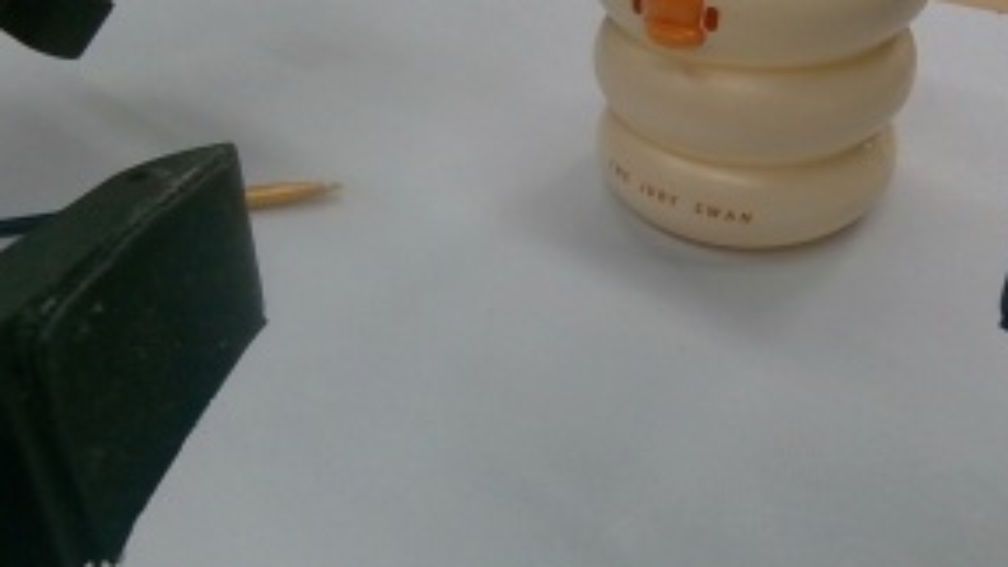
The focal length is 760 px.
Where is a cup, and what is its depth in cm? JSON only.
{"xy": [761, 54], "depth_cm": 20.3}
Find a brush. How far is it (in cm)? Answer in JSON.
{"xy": [127, 211], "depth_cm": 6.9}
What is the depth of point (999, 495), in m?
0.174
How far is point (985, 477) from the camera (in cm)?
17.8
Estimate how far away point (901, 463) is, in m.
0.183
